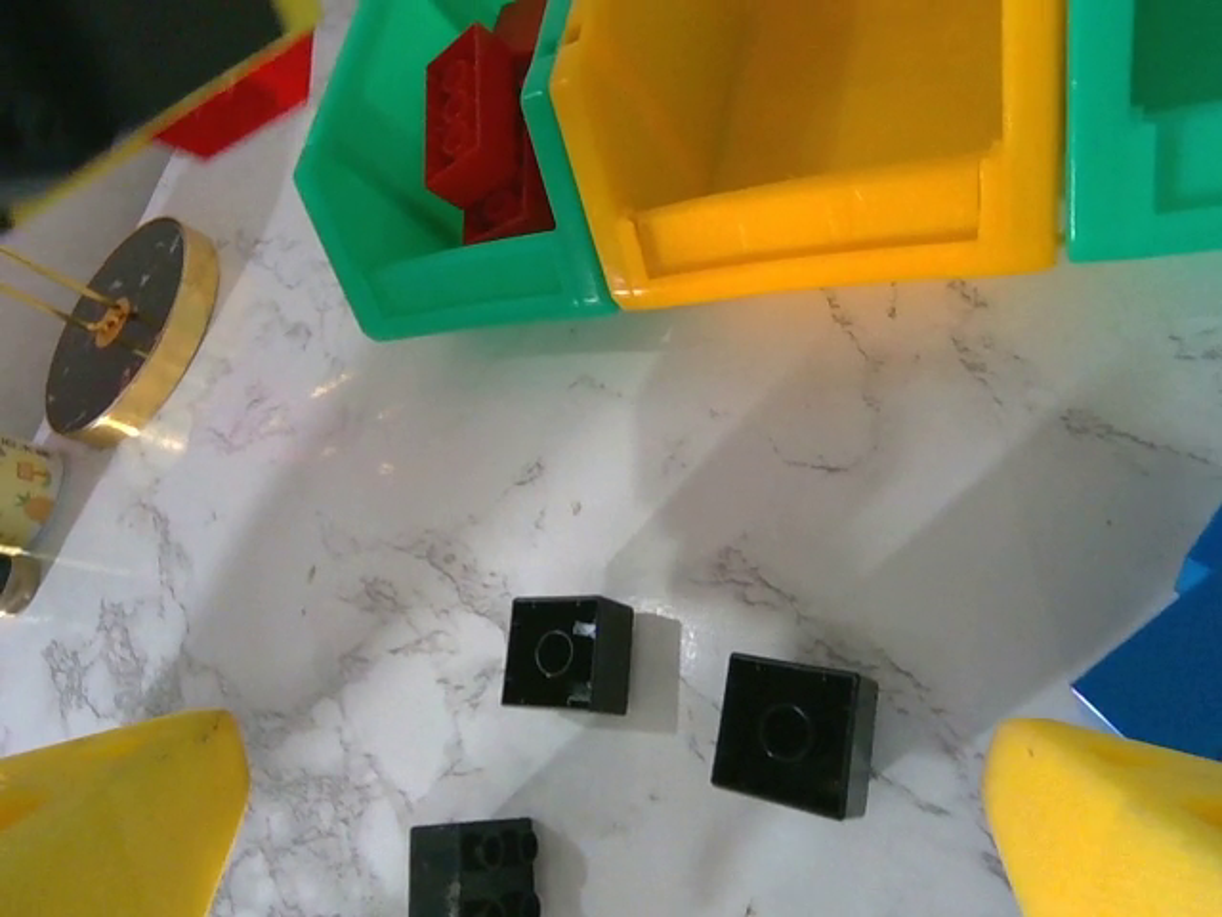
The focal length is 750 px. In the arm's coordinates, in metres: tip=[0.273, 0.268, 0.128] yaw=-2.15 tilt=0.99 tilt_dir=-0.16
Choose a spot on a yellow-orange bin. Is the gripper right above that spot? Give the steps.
Yellow-orange bin: pixel (760, 144)
Going straight down, the gripper lands at: (837, 780)
Error right in the picture ~ -0.004 m
Error up in the picture ~ 0.202 m
Picture right, in the arm's axes = (cos(yaw), sin(yaw)) = (cos(-2.15), sin(-2.15)) = (-0.547, -0.837)
Picture up, in the arm's axes = (-sin(yaw), cos(yaw)) = (0.837, -0.547)
Move = error right * picture right + error up * picture up = -0.004 * (-0.547, -0.837) + 0.202 * (0.837, -0.547) = (0.171, -0.107) m
New position = tip + move = (0.273, 0.268) + (0.171, -0.107) = (0.444, 0.161) m
Distance to move = sqrt(0.171**2 + (-0.107)**2) = 0.202 m
Lined up (within 0.02 m)? 0.202 >= 0.02, so no
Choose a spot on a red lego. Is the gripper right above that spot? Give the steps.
Red lego: pixel (472, 113)
Going straight down, the gripper lands at: (837, 780)
Error right in the picture ~ -0.101 m
Error up in the picture ~ 0.235 m
Picture right, in the arm's axes = (cos(yaw), sin(yaw)) = (cos(-2.15), sin(-2.15)) = (-0.547, -0.837)
Picture up, in the arm's axes = (-sin(yaw), cos(yaw)) = (0.837, -0.547)
Move = error right * picture right + error up * picture up = -0.101 * (-0.547, -0.837) + 0.235 * (0.837, -0.547) = (0.252, -0.044) m
New position = tip + move = (0.273, 0.268) + (0.252, -0.044) = (0.525, 0.224) m
Distance to move = sqrt(0.252**2 + (-0.044)**2) = 0.256 m
Lined up (within 0.02 m)? 0.256 >= 0.02, so no
